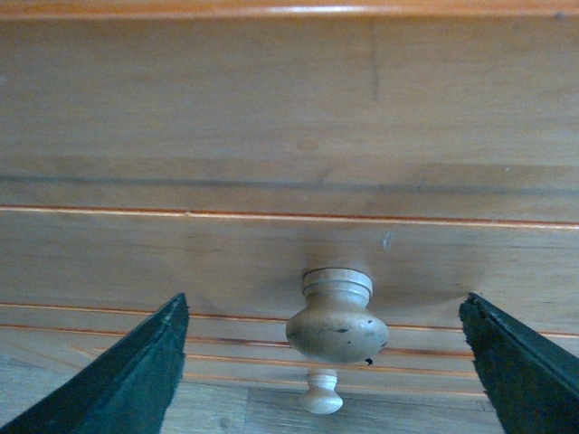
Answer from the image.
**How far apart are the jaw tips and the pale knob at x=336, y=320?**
Roughly 2.0 cm.

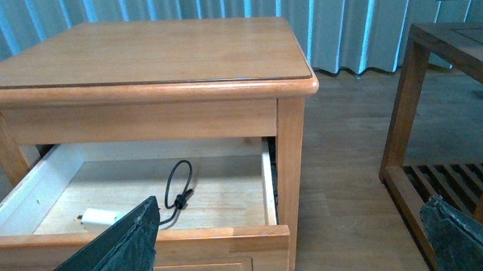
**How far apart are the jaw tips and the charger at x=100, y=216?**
Roughly 41.6 cm.

